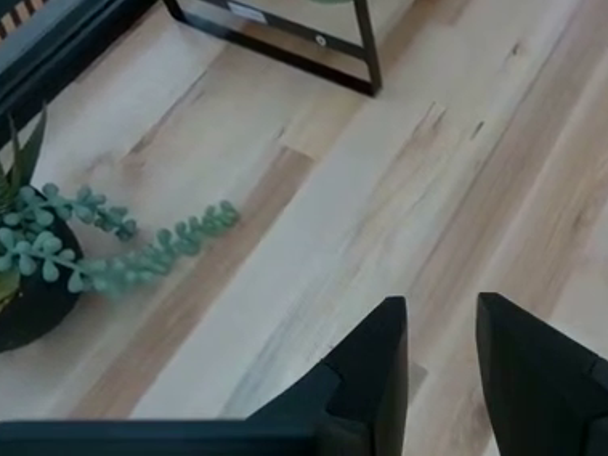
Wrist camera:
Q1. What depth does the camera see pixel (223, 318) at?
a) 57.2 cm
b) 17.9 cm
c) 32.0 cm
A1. c

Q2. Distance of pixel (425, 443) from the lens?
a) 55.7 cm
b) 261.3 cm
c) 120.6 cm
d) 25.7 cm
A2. d

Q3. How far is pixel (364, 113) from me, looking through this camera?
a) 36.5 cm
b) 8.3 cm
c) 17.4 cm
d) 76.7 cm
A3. a

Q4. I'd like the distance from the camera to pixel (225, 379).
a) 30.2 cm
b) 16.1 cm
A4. a

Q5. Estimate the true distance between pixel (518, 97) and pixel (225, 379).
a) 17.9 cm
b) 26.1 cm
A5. b

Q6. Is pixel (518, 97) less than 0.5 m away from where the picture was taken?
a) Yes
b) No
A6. a

